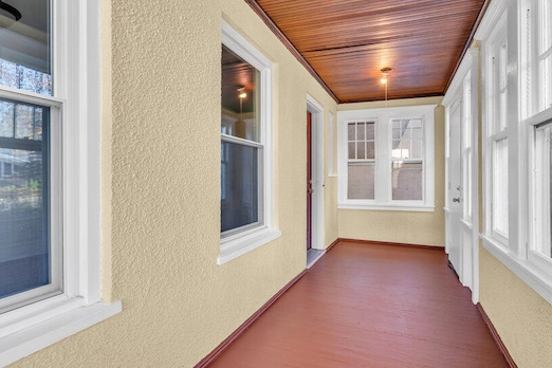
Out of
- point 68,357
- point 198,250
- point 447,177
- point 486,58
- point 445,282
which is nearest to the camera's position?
point 68,357

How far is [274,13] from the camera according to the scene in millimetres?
2650

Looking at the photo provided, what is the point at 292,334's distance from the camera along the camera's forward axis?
241cm

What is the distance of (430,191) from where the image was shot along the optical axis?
5.07 meters

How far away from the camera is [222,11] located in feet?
6.82

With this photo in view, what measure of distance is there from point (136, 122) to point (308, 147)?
11.1 ft

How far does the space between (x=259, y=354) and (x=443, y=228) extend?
4050mm

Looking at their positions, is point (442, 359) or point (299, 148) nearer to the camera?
point (442, 359)

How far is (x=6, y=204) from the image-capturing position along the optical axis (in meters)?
1.15

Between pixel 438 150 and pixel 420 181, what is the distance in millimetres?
576

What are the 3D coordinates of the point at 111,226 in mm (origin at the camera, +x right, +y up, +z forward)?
(-684, -177, 1363)

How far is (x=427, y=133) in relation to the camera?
16.5 feet

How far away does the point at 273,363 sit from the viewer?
81.1 inches

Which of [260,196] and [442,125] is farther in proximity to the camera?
[442,125]

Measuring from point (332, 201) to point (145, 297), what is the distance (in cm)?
402

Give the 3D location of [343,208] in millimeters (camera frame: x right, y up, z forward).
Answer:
(1202, -437, 5604)

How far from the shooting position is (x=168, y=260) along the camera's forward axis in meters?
1.68

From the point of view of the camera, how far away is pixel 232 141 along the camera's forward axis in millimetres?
2427

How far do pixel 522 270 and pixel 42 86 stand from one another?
2.47 metres

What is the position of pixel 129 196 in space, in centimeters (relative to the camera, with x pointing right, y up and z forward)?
(-65, -5, 144)

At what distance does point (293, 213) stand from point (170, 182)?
1.91m

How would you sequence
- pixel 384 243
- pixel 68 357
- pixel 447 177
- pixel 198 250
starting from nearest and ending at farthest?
pixel 68 357 < pixel 198 250 < pixel 447 177 < pixel 384 243

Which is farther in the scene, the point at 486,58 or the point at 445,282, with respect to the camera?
the point at 445,282
